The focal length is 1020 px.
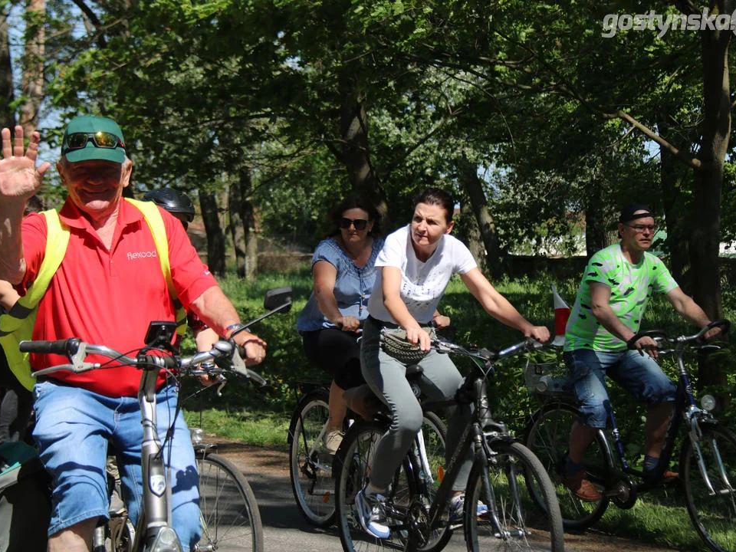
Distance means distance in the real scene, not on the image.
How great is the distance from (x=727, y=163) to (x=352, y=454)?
13.2m

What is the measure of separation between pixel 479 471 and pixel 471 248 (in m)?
25.4

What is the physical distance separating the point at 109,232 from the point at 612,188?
1051cm

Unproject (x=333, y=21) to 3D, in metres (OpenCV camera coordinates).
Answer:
(-0.35, -2.56, 10.25)

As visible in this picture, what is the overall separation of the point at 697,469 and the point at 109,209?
3.75 m

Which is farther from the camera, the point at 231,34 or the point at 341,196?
the point at 341,196

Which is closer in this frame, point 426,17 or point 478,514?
point 478,514

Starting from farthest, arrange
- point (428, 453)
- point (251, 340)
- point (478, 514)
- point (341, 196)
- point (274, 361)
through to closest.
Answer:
point (341, 196)
point (274, 361)
point (428, 453)
point (478, 514)
point (251, 340)

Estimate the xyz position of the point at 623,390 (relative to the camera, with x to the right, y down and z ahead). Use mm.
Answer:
(1958, 878, 7812)

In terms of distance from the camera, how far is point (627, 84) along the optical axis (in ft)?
34.5

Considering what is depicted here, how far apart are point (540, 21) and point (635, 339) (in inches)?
191

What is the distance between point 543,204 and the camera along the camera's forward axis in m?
13.8

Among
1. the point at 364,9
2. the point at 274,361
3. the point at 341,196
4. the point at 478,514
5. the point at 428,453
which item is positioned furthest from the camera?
the point at 341,196

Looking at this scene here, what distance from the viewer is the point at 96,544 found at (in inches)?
146

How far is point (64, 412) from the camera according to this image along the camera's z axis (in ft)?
11.5

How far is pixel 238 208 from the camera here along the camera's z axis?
1960 cm

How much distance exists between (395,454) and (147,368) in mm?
2135

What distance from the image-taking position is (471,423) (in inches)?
190

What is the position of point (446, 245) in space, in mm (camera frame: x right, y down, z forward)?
(418, -161, 5411)

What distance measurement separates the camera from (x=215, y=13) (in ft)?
35.6

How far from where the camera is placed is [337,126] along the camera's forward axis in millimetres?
13371

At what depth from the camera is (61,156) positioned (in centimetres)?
369

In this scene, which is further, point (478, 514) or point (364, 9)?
point (364, 9)
